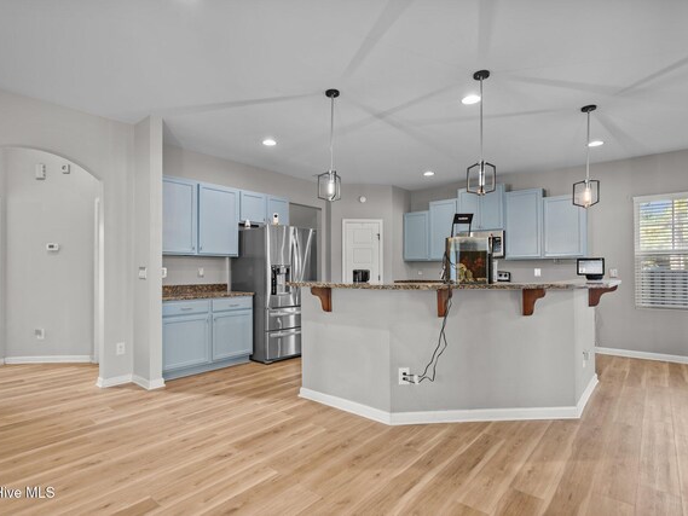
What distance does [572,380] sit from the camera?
9.90 feet

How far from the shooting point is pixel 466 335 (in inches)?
117

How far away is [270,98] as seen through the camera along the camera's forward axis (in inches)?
134

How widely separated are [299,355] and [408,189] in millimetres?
3721

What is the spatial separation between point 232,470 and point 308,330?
55.1 inches

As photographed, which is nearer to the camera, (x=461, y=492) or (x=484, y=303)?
(x=461, y=492)

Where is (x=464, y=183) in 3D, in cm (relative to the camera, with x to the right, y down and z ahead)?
(201, -125, 657)

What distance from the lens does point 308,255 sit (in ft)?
17.5

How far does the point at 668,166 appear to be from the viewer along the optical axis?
16.6ft

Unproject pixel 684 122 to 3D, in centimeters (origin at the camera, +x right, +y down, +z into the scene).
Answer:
(345, -137, 407)

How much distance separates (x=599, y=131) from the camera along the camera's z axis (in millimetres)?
4269

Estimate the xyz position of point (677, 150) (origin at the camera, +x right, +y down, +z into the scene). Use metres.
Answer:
(4.13, -1.33, 4.98)

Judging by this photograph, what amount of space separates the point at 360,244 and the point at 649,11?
193 inches

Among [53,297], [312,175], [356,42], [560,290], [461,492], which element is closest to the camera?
[461,492]

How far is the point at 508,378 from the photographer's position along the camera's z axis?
300 centimetres

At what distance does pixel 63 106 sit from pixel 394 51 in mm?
3049

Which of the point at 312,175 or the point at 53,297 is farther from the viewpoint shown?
the point at 312,175

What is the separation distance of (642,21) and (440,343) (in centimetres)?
236

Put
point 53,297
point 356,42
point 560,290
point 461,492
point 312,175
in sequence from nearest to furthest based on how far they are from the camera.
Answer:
point 461,492 → point 356,42 → point 560,290 → point 53,297 → point 312,175

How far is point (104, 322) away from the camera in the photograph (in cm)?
376

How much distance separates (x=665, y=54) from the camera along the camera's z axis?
9.08 feet

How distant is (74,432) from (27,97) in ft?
9.26

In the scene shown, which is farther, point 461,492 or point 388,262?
point 388,262
